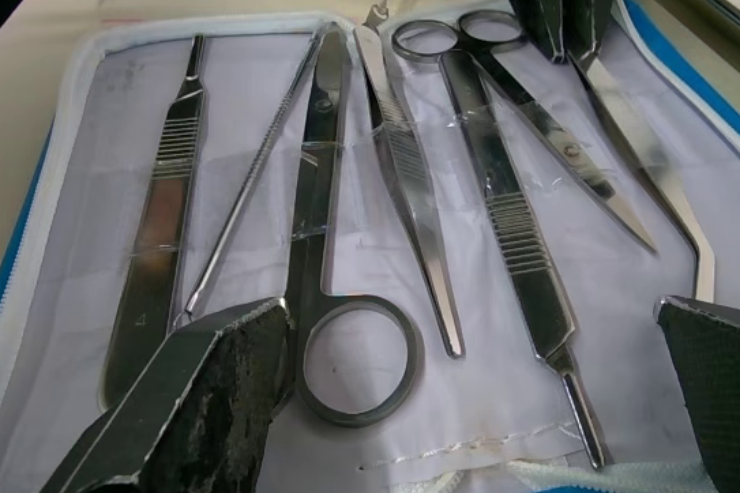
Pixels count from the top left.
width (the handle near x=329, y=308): 2 centimeters
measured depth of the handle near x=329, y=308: 11 centimeters
